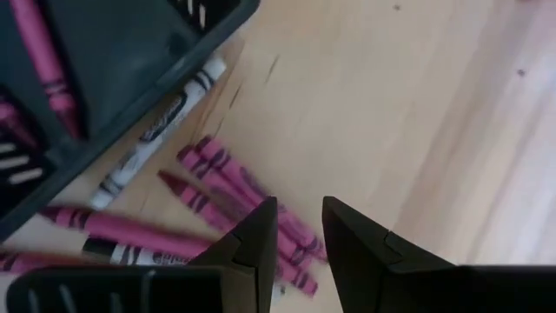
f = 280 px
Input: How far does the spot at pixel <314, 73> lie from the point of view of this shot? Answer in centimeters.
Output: ~13.8 cm
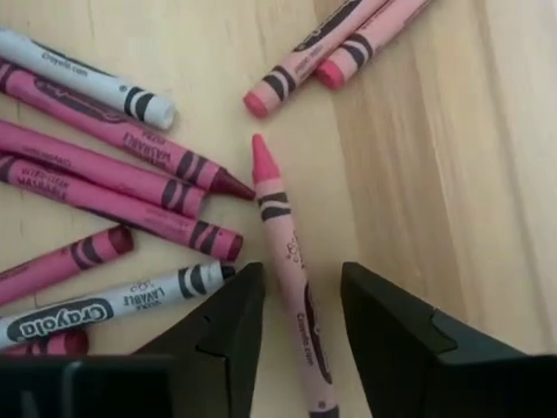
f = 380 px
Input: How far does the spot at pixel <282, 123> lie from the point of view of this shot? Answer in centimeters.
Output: ~11.1 cm
